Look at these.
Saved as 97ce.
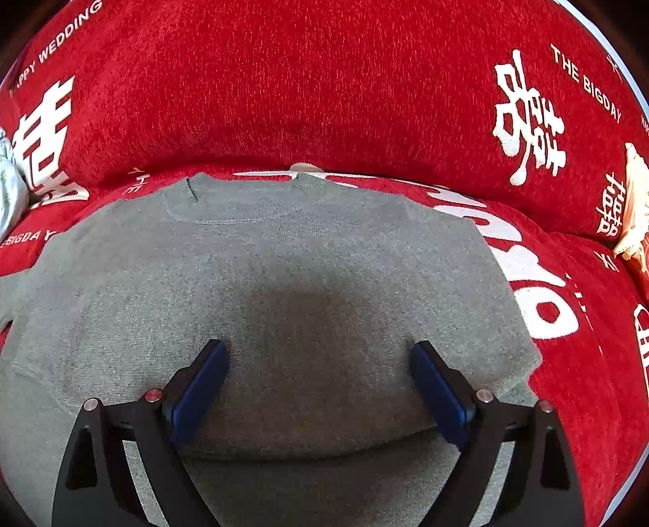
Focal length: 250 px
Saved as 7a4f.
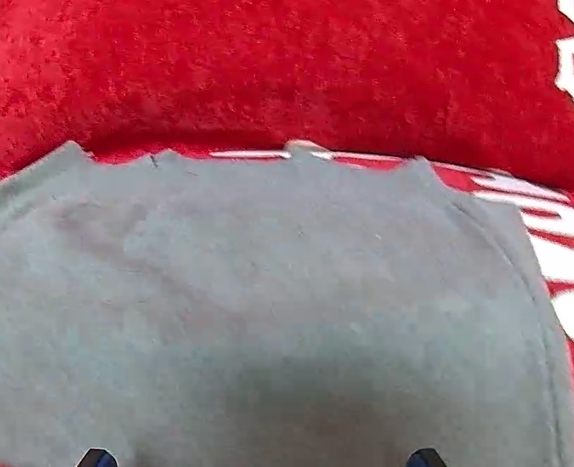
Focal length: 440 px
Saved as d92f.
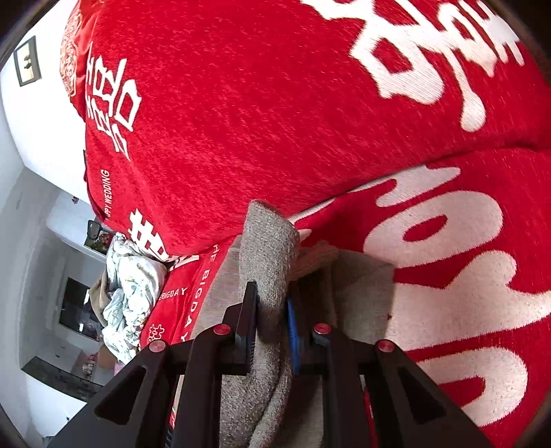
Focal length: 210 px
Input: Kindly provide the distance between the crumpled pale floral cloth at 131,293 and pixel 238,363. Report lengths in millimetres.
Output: 935
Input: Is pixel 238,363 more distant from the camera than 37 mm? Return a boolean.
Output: True
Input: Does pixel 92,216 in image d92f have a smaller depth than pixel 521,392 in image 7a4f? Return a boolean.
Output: False
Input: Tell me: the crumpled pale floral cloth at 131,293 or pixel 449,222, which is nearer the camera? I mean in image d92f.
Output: pixel 449,222
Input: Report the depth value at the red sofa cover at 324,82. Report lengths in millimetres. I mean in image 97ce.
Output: 194
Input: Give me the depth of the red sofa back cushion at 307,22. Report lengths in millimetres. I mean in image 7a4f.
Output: 333
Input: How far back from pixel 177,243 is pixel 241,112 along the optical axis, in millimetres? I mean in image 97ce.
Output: 44
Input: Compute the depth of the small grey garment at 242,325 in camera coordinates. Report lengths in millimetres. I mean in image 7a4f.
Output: 182
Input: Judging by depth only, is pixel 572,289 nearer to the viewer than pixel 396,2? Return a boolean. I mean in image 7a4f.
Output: True
